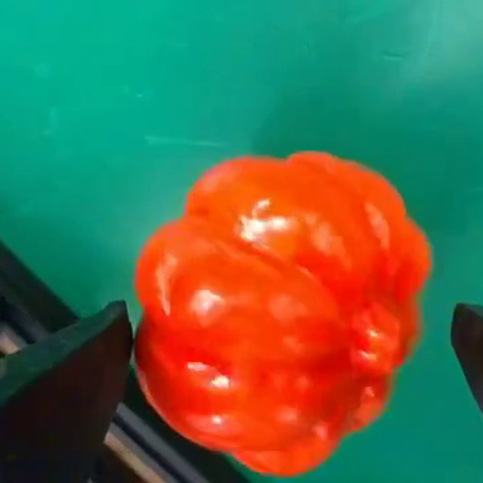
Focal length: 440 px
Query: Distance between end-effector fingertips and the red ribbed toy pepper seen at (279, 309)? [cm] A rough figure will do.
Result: 2
